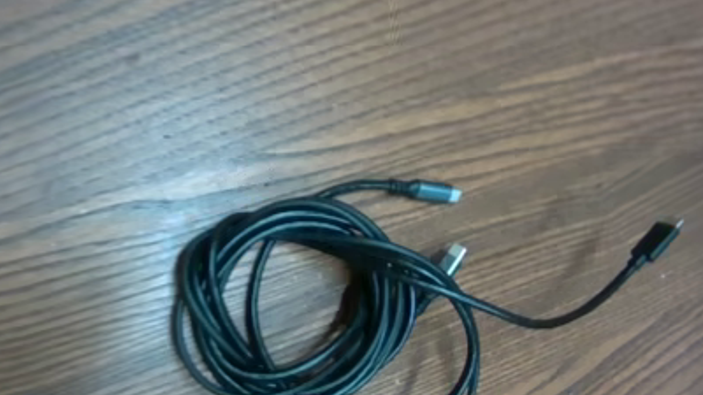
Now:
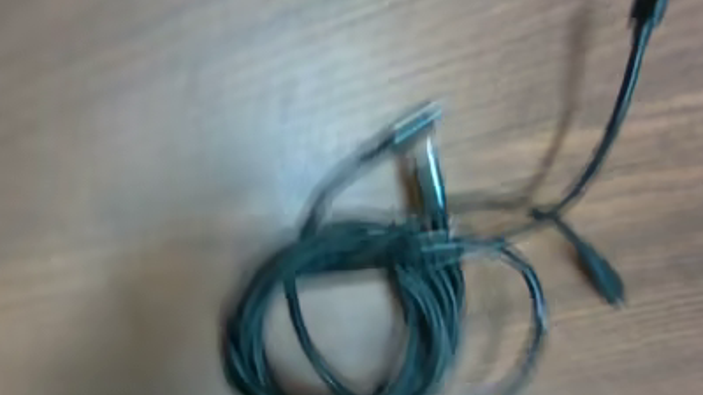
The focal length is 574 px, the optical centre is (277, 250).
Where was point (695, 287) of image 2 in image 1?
[569, 230]
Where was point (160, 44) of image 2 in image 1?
[96, 29]
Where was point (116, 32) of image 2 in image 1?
[51, 17]
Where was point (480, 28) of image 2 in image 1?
[379, 20]
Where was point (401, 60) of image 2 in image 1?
[317, 45]
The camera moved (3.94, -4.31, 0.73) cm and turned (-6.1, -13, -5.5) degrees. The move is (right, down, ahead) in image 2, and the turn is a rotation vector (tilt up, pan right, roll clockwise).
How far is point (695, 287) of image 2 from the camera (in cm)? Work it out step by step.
Match in image 1: (569, 230)
Lens distortion: small
With the camera's turn undone = (569, 230) rotated by (6.1, 13, 5.5) degrees = (765, 200)
Shift in y = 200 - 287 = -87 px
Pixels from centre = 200 - 250 = -50 px
Depth = (focal length * move down - pixels from centre * move ahead) / shift = (574 * (-4.31) - (-50) * 0.73) / (-87) = (-2473.94 - (-36.5)) / (-87) = -2437.44 / (-87) = 28.0 cm
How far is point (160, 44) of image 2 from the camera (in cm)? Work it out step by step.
Match in image 1: (96, 29)
Lens distortion: small
With the camera's turn undone = (96, 29) rotated by (6.1, 13, 5.5) degrees = (251, -44)
Shift in x = 251 - 160 = 91 px
Pixels from centre = 251 - 277 = -26 px
Depth = (focal length * move right - pixels from centre * move ahead) / shift = (574 * 3.94 - (-26) * 0.73) / 91 = (2261.56 - (-18.98)) / 91 = 2280.54 / 91 = 25.1 cm
